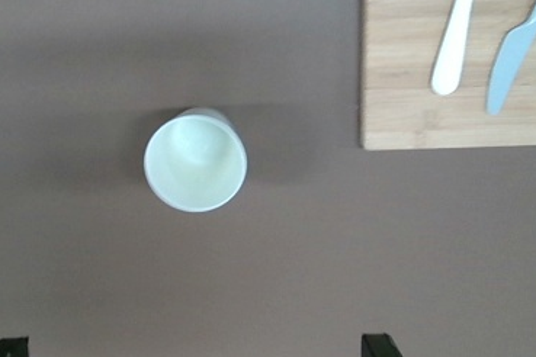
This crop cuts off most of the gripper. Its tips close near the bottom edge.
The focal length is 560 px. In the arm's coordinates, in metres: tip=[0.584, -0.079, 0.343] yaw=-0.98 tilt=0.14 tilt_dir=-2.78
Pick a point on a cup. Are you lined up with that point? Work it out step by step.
Cup: at (195, 163)
Spot straight below the gripper: (225, 130)
Offset right in the image ≈ -0.027 m
Offset up in the image ≈ -0.036 m
Image right, in the arm's axes = (cos(yaw), sin(yaw)) = (cos(-0.98), sin(-0.98)) = (0.557, -0.830)
Image up, in the arm's axes = (-sin(yaw), cos(yaw)) = (0.830, 0.557)
Move = offset right * image right + offset up * image up = -0.027 * (0.557, -0.830) + (-0.036) * (0.830, 0.557) = (-0.045, 0.002) m
Goal = tip + move = (0.584, -0.079) + (-0.045, 0.002) = (0.539, -0.077) m
Length of the move = sqrt((-0.045)^2 + 0.002^2) = 0.045 m
Lined up (within 0.02 m)? 0.045 >= 0.02, so no
